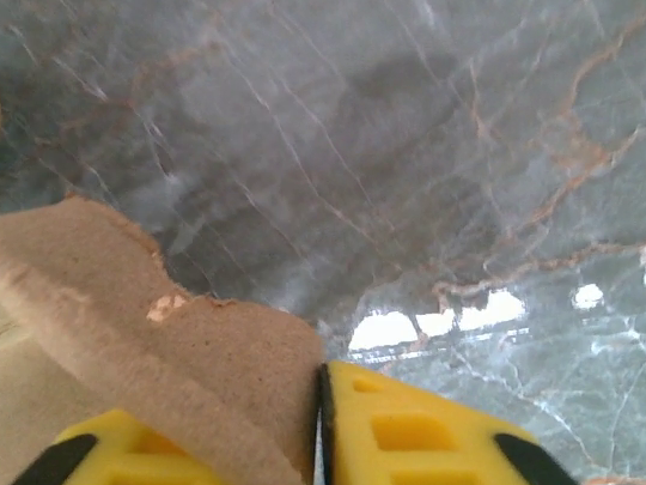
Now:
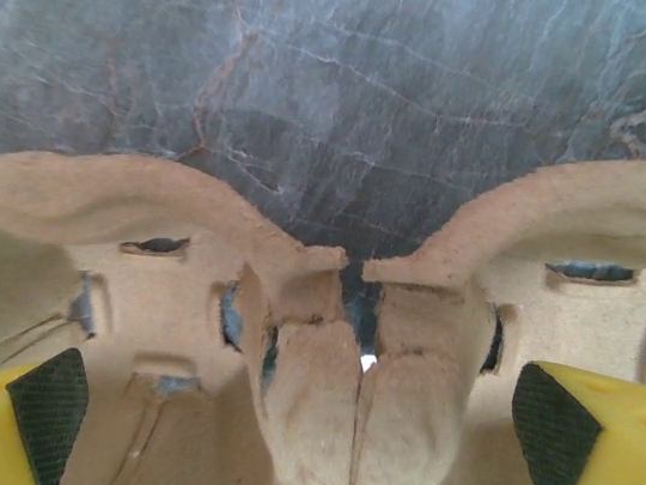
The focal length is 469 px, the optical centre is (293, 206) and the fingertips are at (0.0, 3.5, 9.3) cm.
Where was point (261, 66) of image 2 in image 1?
[208, 72]
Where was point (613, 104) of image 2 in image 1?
[445, 268]
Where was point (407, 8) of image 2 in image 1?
[342, 100]
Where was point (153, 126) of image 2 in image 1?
[99, 62]
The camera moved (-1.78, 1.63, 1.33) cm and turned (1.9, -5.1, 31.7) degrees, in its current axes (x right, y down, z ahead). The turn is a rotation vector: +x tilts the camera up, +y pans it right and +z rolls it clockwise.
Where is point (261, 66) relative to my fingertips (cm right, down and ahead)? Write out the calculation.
Match in image 1: (208, 72)
Lens distortion: small
Without the rotation = (208, 72) rotated by (-1.9, 5.1, -31.7) degrees = (197, 142)
Shift in y = 142 - 66 = 76 px
Pixels from centre = 142 - 206 = -64 px
Depth = (focal length · move down - pixels from centre · move ahead) / shift = (469 · 1.63 - (-64) · 1.33) / 76 = (764.47 - (-85.12)) / 76 = 849.59 / 76 = 11.2 cm
Right of the camera = (x - centre x) · depth / focal length = (261 - 293) · 11.2 / 469 = -0.8 cm
Down from the camera = (y - centre y) · depth / focal length = (66 - 206) · 11.2 / 469 = -3.3 cm
Offset = (right, down, depth) - fingertips = (-0.8, -3.3, 11.2) - (0.0, 3.5, 9.3) = (-0.8, -6.8, 1.9) cm
Would the fingertips close on that exact spot? no
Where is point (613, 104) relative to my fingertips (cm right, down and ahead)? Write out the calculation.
Match in image 1: (445, 268)
Lens distortion: small
Without the rotation = (445, 268) rotated by (-1.9, 5.1, -31.7) degrees = (506, 181)
Shift in x = 506 - 613 = -107 px
Pixels from centre = 506 - 293 = 213 px
Depth = (focal length · move right - pixels from centre · move ahead) / shift = (469 · (-1.78) - 213 · 1.33) / (-107) = (-834.82 - 283.29) / (-107) = -1118.11 / (-107) = 10.4 cm
Right of the camera = (x - centre x) · depth / focal length = (613 - 293) · 10.4 / 469 = 7.1 cm
Down from the camera = (y - centre y) · depth / focal length = (104 - 206) · 10.4 / 469 = -2.3 cm
Offset = (right, down, depth) - fingertips = (7.1, -2.3, 10.4) - (0.0, 3.5, 9.3) = (7.1, -5.8, 1.1) cm
Would the fingertips close on that exact spot? no
